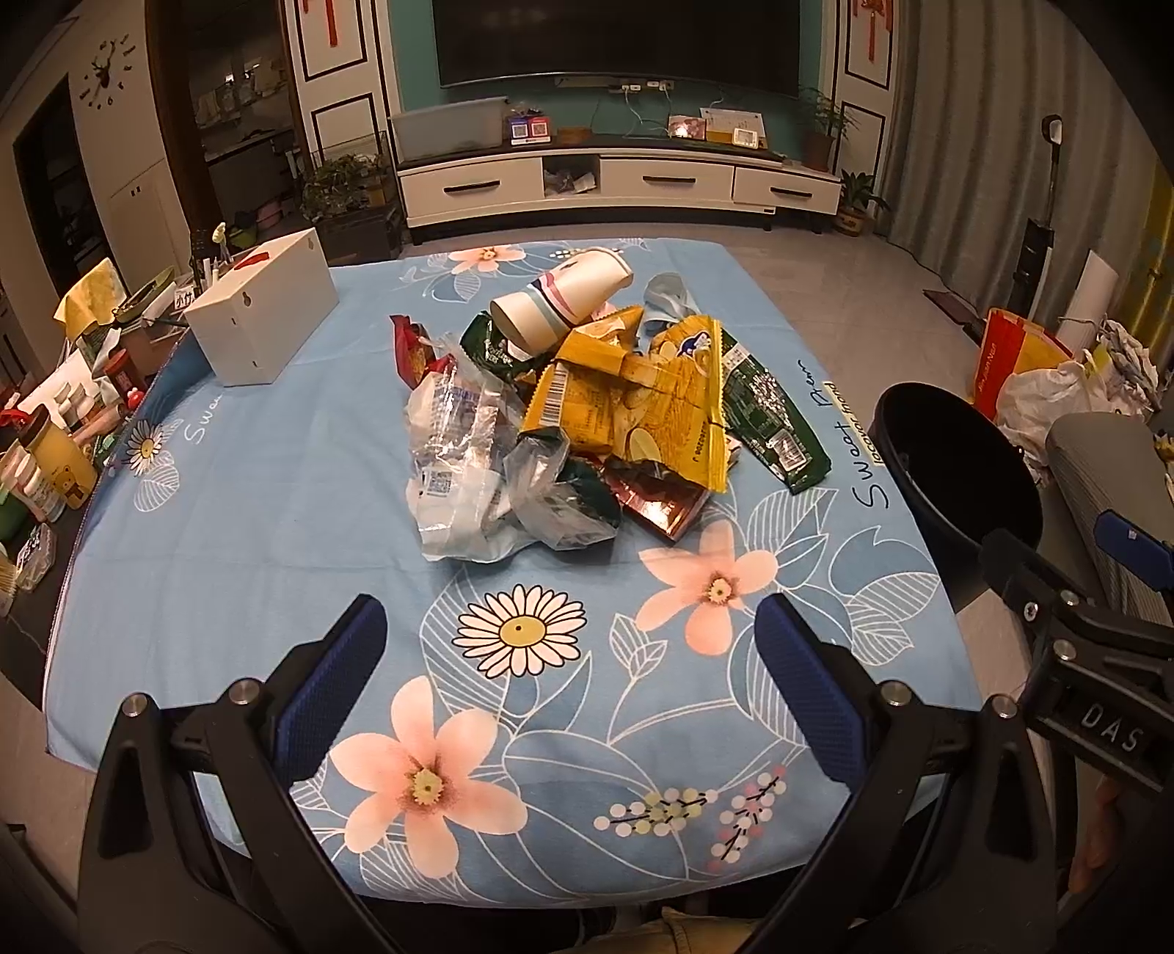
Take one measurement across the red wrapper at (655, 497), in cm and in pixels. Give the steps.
Actual size ≈ 6.7 cm
Edges: (604, 469), (696, 519)
Size in pixels = √((696 - 604)² + (519 - 469)²) = 105 px
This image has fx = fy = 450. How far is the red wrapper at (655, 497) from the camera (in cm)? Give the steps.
Depth = focal length · actual size / size in pixels = 450 · 6.7 / 105 = 28.7 cm
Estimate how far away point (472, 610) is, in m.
0.26
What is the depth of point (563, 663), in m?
0.23
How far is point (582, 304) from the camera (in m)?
0.29
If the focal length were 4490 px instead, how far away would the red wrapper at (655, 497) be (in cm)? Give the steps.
Depth = focal length · actual size / size in pixels = 4490 · 6.7 / 105 = 286.5 cm
